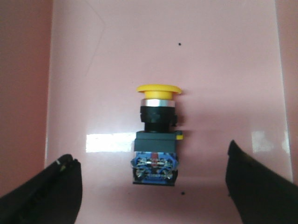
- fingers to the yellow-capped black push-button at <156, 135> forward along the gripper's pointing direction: 2.5 in.
